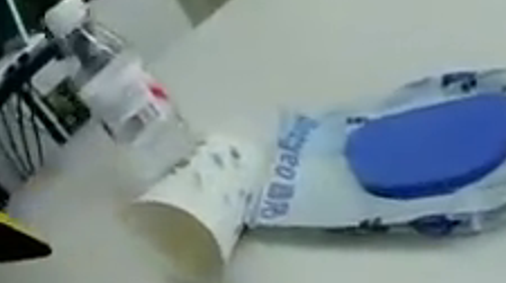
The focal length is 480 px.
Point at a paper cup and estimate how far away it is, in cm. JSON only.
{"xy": [190, 216], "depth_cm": 24.1}
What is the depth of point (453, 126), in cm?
26.8
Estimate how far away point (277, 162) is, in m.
0.30
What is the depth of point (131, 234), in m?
0.36
